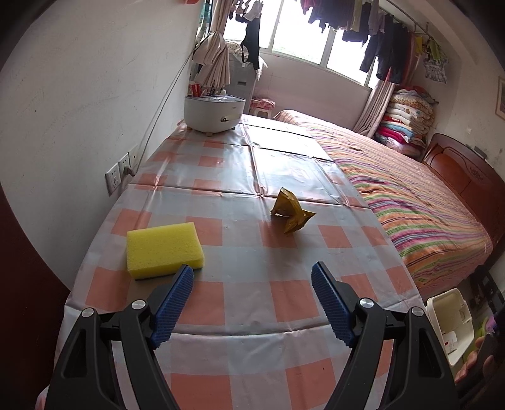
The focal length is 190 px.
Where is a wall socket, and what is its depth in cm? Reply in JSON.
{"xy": [113, 175], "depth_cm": 53.9}
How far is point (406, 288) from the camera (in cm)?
25.1
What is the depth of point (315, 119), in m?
1.260
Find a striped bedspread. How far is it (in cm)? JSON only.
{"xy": [386, 187], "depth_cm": 56.2}
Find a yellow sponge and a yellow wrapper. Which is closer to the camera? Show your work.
Yellow sponge: at (157, 251), depth ≈ 19.7 cm
Yellow wrapper: at (286, 205), depth ≈ 29.7 cm
Compare the depths: 19.7 < 29.7
Closer to the camera: yellow sponge
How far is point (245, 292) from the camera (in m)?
0.215
